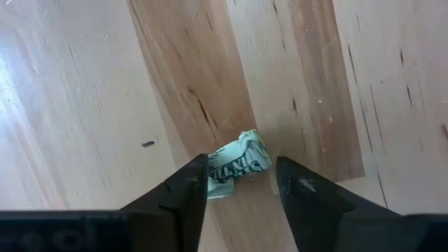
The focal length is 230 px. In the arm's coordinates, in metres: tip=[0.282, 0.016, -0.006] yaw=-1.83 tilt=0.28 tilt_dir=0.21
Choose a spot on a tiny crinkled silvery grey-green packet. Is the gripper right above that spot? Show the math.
Tiny crinkled silvery grey-green packet: at (241, 157)
Where the gripper would land: (246, 167)
Offset right in the picture ≈ -0.001 m
Offset up in the picture ≈ 0.007 m
Picture right, in the arm's axes = (cos(yaw), sin(yaw)) = (cos(-1.83), sin(-1.83)) = (-0.256, -0.967)
Picture up, in the arm's axes = (-sin(yaw), cos(yaw)) = (0.967, -0.256)
Move = offset right × picture right + offset up × picture up = -0.001 × (-0.256, -0.967) + 0.007 × (0.967, -0.256) = (0.007, -0.001) m
Goal = tip + move = (0.282, 0.016) + (0.007, -0.001) = (0.289, 0.015) m
Distance to move = √(0.007² + (-0.001)²) = 0.007 m
Lined up (within 0.02 m)? 0.007 < 0.02, so yes
